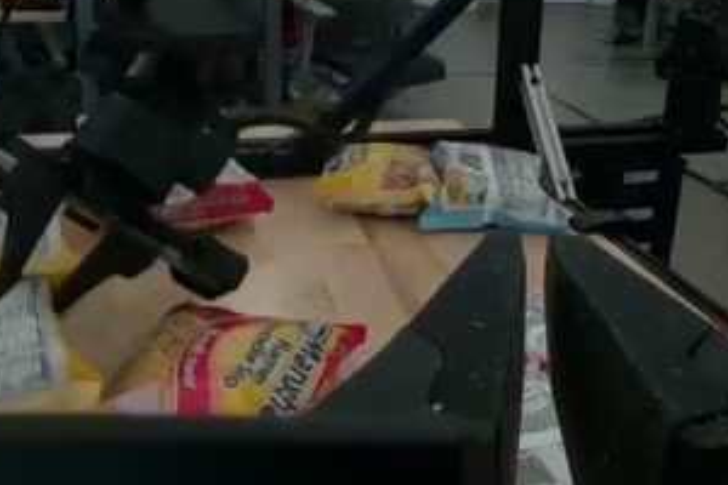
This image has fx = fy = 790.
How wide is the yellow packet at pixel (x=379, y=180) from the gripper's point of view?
~10.6 cm.
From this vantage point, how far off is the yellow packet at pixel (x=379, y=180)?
~68.7 cm.
